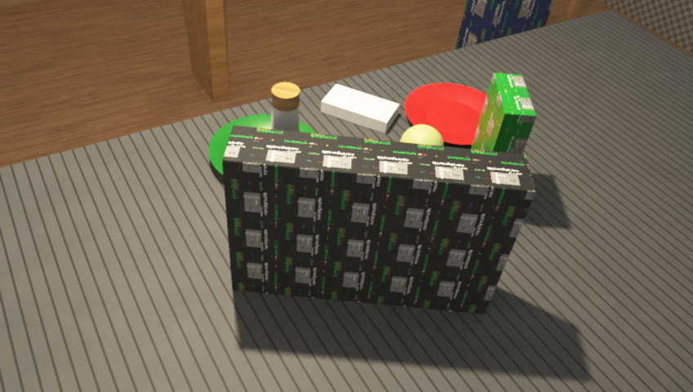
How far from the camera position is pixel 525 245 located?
0.822 m

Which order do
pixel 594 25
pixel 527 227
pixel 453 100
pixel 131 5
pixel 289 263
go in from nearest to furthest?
pixel 289 263, pixel 527 227, pixel 453 100, pixel 594 25, pixel 131 5

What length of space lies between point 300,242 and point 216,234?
17.6cm

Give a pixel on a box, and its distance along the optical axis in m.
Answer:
(371, 218), 0.627 m

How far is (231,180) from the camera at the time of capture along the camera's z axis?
60.0 centimetres

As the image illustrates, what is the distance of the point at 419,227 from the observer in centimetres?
63.2

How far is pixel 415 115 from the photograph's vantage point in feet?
3.272

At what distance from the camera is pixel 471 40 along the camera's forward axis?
2.344 metres

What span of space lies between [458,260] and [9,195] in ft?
1.968

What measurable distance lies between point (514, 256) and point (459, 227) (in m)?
0.211

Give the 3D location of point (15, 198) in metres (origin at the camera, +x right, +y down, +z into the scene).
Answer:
(-0.445, 0.003, 0.806)

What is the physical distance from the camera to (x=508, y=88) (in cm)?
78.5

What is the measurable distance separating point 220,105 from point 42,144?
2.278 feet

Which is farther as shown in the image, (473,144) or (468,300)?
(473,144)

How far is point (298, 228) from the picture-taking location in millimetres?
643

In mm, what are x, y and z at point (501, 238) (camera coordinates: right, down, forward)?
(164, 46, 638)

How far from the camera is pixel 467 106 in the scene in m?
1.043

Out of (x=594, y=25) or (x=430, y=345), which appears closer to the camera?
(x=430, y=345)
